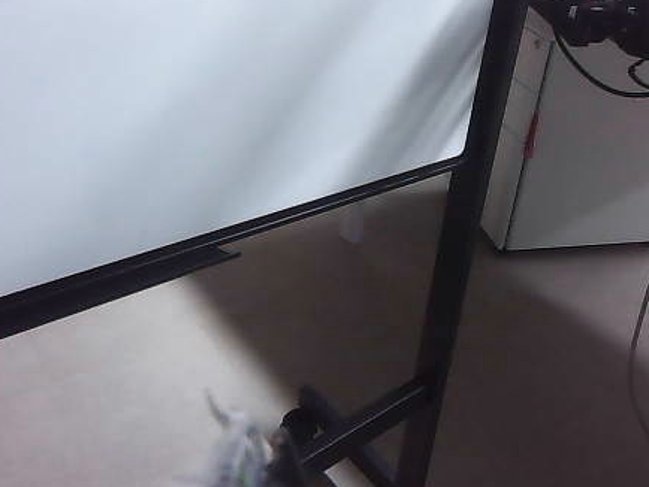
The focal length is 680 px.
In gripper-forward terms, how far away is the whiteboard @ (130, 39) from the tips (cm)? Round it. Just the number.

37

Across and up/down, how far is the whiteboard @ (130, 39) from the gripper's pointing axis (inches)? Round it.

left by 5, down by 2

